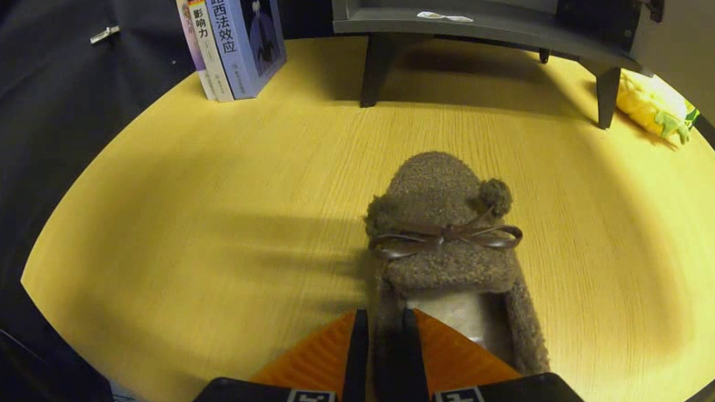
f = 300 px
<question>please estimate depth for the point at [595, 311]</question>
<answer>14 centimetres.</answer>
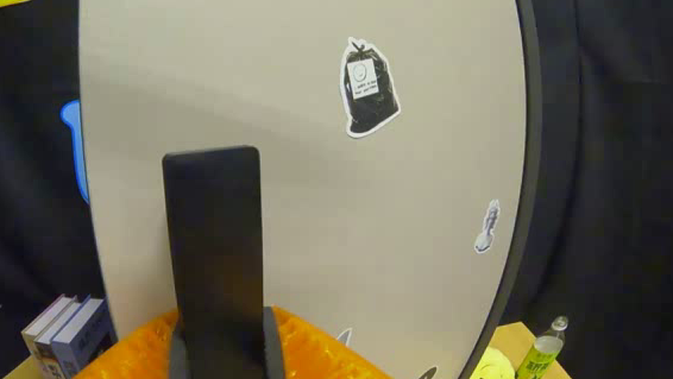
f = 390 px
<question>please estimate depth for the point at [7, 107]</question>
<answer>59 centimetres.</answer>
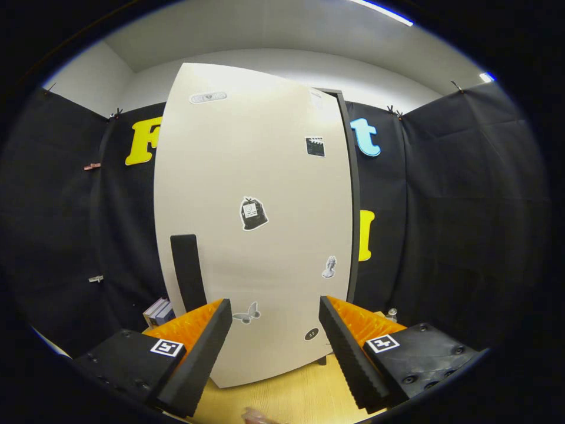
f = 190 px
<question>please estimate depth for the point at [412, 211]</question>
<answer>95 centimetres.</answer>
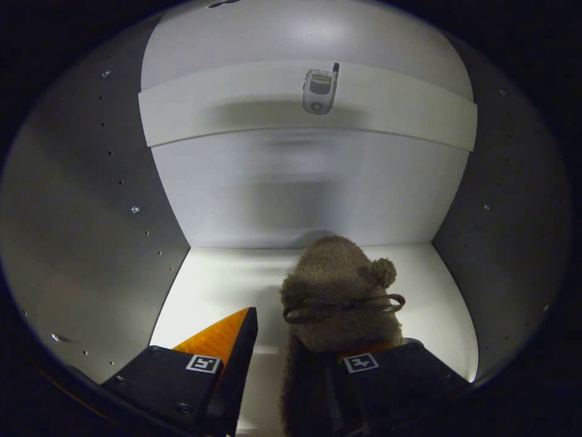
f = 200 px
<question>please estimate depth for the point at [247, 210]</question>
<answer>20 centimetres.</answer>
